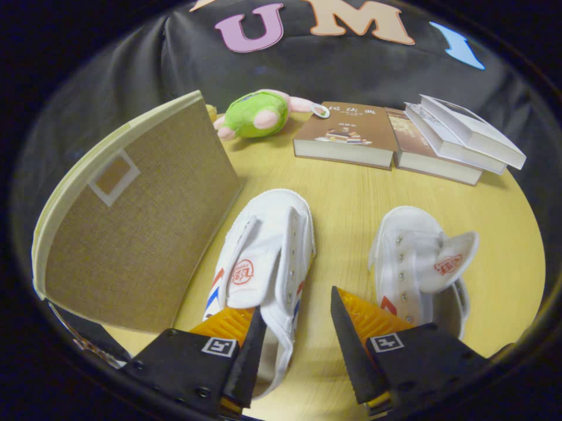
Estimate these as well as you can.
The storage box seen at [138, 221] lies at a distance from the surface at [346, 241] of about 0.209m.
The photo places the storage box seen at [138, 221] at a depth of 0.127m.
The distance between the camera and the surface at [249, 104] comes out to 0.316m.
